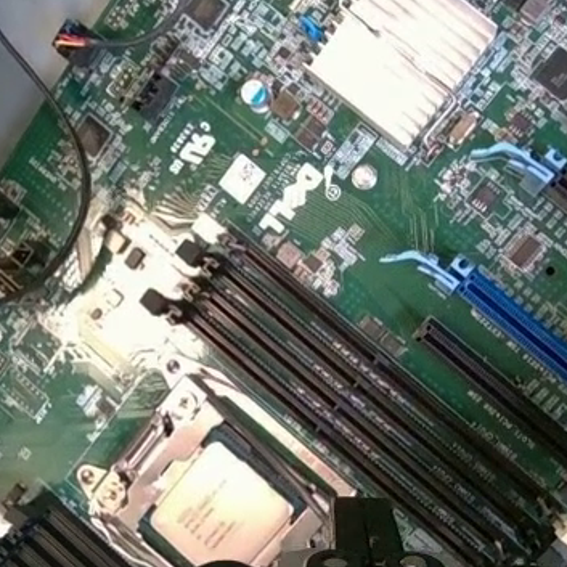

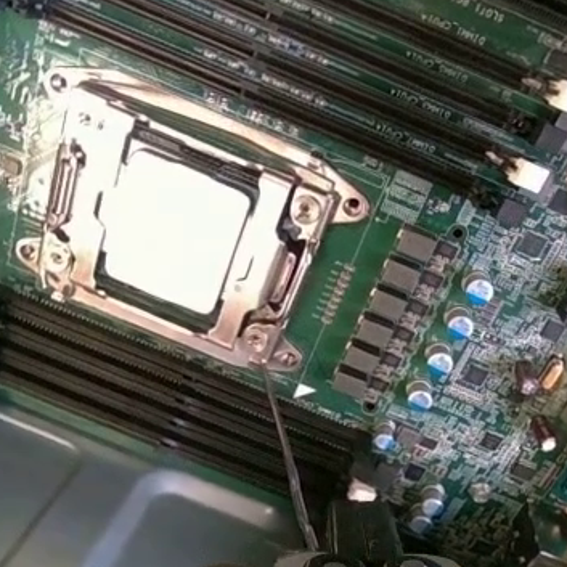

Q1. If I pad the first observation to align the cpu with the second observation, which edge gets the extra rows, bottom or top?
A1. bottom

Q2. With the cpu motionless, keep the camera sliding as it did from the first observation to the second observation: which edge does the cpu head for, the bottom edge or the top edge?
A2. the top edge

